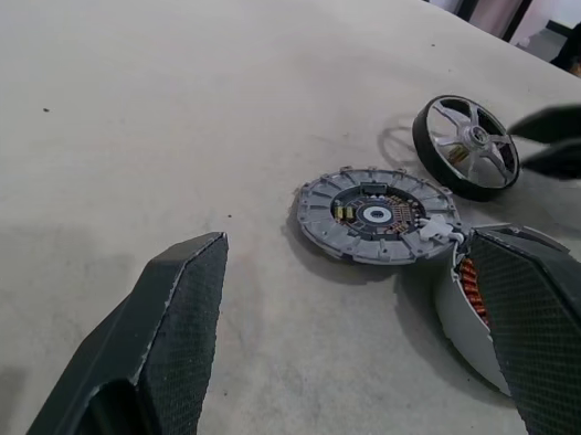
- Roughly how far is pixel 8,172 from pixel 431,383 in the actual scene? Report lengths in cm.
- 22.3 centimetres
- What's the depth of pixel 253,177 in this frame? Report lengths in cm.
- 26.1 centimetres
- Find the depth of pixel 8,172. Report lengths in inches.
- 8.5 inches
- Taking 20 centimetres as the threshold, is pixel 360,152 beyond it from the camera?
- yes
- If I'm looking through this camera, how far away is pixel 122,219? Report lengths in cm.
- 21.4 centimetres
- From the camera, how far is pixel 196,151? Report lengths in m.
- 0.265 metres
